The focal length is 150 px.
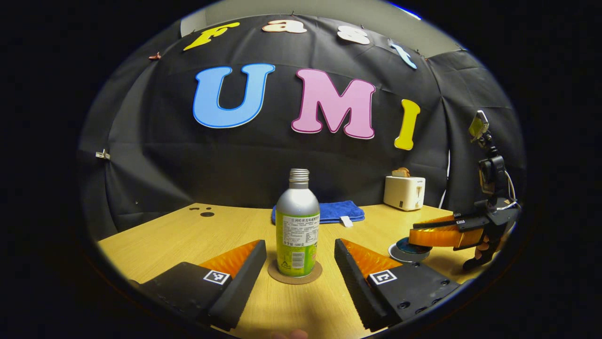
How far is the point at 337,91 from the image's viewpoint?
48.7 centimetres

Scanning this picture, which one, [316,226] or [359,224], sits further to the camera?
[359,224]

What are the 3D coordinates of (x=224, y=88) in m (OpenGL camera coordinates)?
(-0.291, 0.360, -0.432)

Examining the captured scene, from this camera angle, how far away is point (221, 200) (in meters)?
0.519

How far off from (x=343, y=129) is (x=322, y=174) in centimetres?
20.8

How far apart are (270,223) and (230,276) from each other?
0.363 meters

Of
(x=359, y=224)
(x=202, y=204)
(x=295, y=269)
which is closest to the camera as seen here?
(x=295, y=269)

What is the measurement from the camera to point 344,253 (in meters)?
0.113

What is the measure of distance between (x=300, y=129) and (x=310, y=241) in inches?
16.36

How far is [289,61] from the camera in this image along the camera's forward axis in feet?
1.494

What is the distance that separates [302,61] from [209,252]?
0.759 meters

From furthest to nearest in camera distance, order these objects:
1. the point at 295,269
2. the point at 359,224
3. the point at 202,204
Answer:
1. the point at 202,204
2. the point at 359,224
3. the point at 295,269

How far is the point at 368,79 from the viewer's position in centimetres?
50.3

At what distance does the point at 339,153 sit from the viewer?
54.4 cm

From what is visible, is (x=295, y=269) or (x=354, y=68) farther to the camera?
(x=354, y=68)

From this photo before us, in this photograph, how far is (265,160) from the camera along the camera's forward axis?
50.8cm

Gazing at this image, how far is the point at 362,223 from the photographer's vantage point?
413 millimetres

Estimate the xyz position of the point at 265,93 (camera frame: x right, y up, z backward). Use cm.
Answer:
(-12.6, 31.5, -45.9)

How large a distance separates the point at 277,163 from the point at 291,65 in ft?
1.495

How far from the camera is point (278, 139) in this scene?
1.630 ft

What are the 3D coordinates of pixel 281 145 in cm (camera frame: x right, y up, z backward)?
(-7.0, 10.4, -50.4)

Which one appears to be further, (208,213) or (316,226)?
(208,213)

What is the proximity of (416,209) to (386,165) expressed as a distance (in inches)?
10.41
